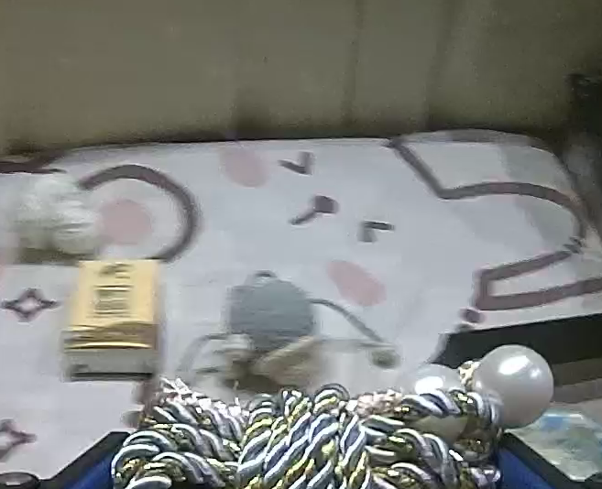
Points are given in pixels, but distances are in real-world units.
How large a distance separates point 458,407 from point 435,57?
434 millimetres

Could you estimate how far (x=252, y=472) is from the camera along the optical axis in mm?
121

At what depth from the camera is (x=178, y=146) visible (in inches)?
20.67

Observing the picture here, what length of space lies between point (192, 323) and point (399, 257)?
0.489ft

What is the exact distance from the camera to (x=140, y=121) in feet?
1.704

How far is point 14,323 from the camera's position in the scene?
41.1 centimetres

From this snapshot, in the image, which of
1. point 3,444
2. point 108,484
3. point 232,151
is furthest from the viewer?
point 232,151

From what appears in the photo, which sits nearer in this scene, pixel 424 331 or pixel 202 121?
pixel 424 331

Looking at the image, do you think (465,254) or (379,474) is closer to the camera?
(379,474)

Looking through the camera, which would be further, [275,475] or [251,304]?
[251,304]

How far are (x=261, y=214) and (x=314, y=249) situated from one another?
0.049 m

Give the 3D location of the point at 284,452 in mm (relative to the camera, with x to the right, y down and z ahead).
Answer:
(-3, 39, 123)

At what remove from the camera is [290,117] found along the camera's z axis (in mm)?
541

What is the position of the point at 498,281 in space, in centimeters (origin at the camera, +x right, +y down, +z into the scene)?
(13.6, 2.5, 46.2)

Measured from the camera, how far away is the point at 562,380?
0.397 metres

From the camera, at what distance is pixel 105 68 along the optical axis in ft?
1.570

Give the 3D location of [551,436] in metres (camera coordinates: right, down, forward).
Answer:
(0.135, 0.103, 0.343)

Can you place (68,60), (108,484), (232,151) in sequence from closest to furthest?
(108,484) → (68,60) → (232,151)

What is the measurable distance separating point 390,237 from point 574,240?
0.147 m

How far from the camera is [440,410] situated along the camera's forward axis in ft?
0.417

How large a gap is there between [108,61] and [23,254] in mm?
151

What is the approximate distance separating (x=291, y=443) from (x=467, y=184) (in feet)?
1.422

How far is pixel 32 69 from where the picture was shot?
0.464 metres
